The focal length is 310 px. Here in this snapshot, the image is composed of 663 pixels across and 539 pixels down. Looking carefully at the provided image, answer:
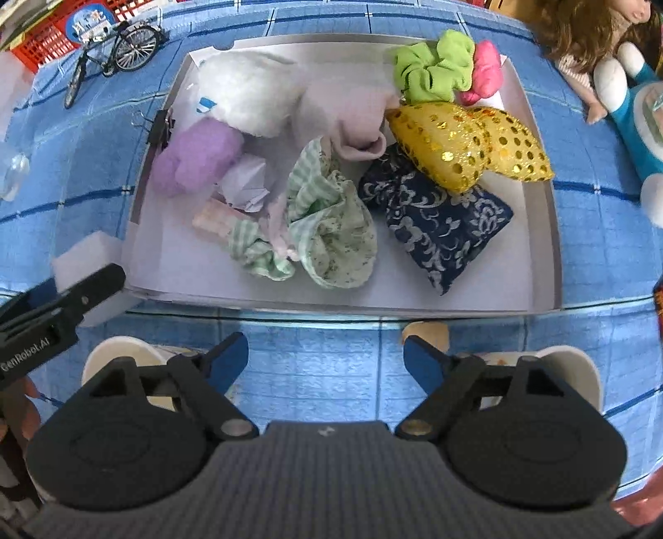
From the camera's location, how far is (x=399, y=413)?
0.189 metres

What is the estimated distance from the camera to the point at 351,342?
19.8cm

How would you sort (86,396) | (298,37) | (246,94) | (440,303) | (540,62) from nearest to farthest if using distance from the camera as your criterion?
(86,396) → (246,94) → (440,303) → (298,37) → (540,62)

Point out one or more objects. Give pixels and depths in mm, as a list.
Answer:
- tray (538, 248): 187 mm

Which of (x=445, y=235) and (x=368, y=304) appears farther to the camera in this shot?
(x=368, y=304)

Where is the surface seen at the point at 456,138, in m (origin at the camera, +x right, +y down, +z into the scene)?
(0.073, -0.072, 0.155)

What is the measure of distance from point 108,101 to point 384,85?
31.0 cm

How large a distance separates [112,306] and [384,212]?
0.210 meters

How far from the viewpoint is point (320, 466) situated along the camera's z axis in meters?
0.046

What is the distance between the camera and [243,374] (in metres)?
0.200

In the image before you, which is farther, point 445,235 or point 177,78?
point 177,78

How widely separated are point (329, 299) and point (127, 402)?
15.1cm

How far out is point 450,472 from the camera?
0.042m

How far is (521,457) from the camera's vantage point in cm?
4.1

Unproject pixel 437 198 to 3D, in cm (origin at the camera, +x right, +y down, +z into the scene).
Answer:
(6.6, -4.0, 17.7)

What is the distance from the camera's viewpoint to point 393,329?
197 millimetres

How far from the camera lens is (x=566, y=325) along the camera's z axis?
7.42 inches

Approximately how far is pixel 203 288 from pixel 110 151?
18.8 cm
